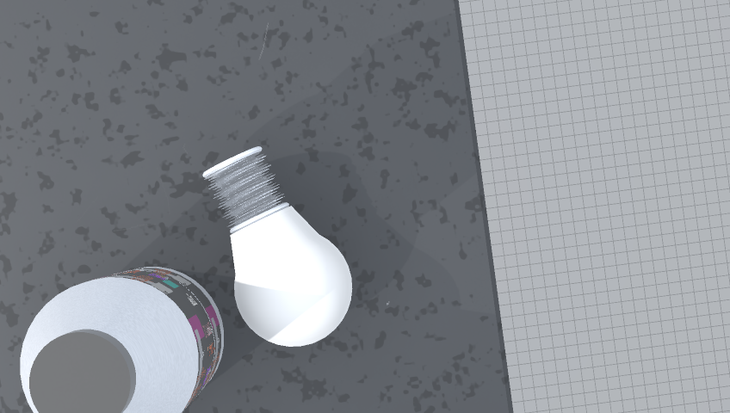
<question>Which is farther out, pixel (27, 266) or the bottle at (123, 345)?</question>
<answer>Pixel (27, 266)</answer>
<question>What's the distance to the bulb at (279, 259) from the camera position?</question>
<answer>66.5 centimeters</answer>
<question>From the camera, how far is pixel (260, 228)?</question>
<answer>67.1 centimeters</answer>
